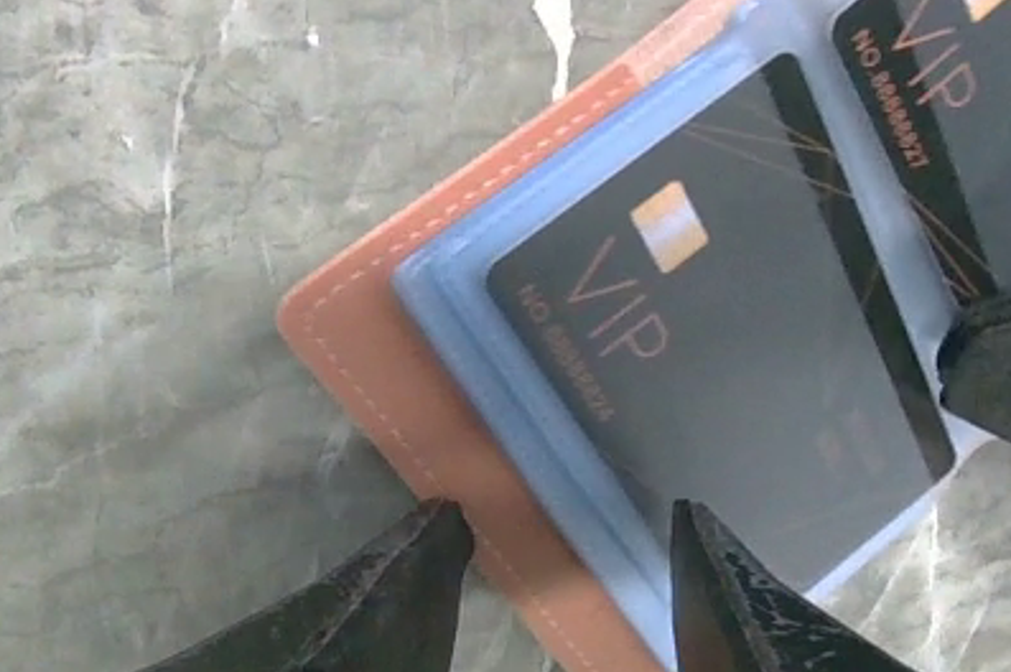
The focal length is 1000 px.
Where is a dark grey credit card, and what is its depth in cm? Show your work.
Position in the image: (709, 314)
Opposite edges: (603, 454), (877, 264)
Apparent size = sqrt((877 - 603)^2 + (454 - 264)^2) = 333 px
Physical size: about 5.3 cm
Distance = focal length * physical size / apparent size = 1000 * 5.3 / 333 = 15.9 cm
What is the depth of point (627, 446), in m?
0.150
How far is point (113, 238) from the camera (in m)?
0.120
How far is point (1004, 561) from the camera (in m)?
0.217
